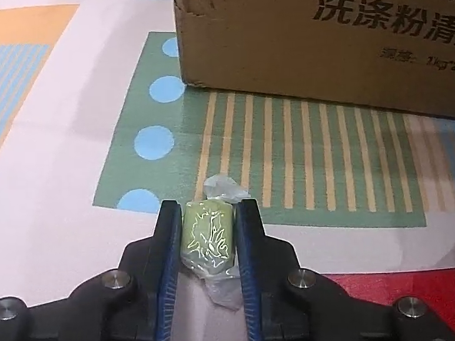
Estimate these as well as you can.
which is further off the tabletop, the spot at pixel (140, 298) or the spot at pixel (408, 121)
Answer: The spot at pixel (140, 298).
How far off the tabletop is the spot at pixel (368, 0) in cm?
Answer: 6.0 centimeters.
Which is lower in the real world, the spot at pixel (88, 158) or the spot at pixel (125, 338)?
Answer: The spot at pixel (88, 158).
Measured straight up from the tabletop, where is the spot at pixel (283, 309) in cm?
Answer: 4.2 centimeters.
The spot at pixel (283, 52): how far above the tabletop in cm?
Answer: 3.1 centimeters.
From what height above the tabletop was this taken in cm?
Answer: 12.5 centimeters.
